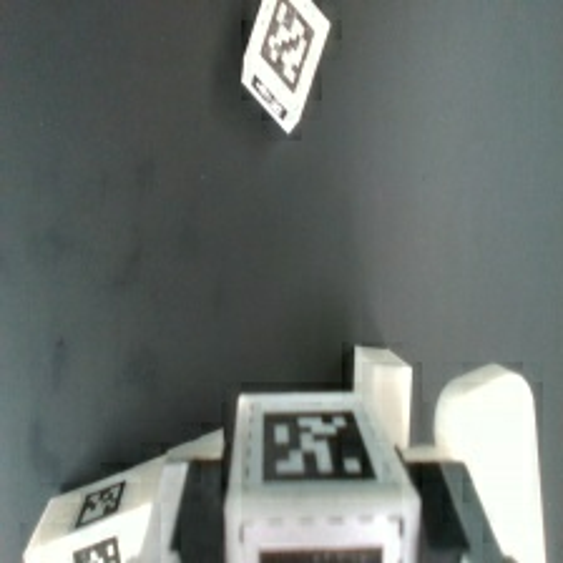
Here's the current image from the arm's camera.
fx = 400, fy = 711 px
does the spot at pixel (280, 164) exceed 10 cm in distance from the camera yes
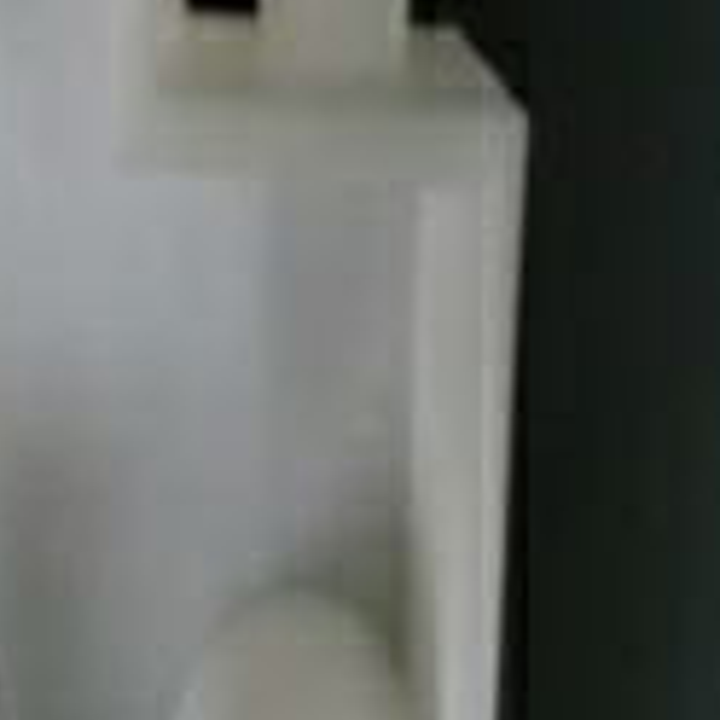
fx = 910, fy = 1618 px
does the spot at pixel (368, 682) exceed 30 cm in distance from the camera no
